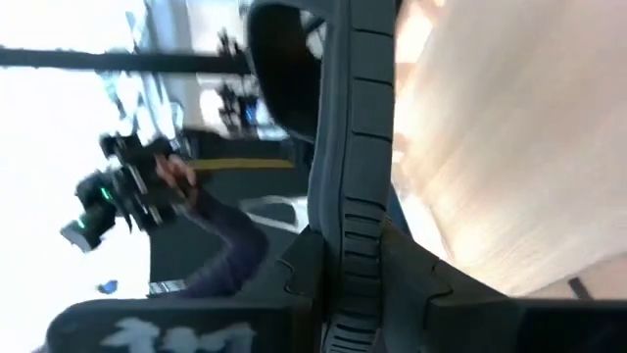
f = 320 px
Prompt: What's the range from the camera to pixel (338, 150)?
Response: 0.3 ft

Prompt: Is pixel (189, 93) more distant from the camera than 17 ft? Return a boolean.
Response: false

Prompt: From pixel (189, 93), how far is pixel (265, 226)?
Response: 10.5 ft

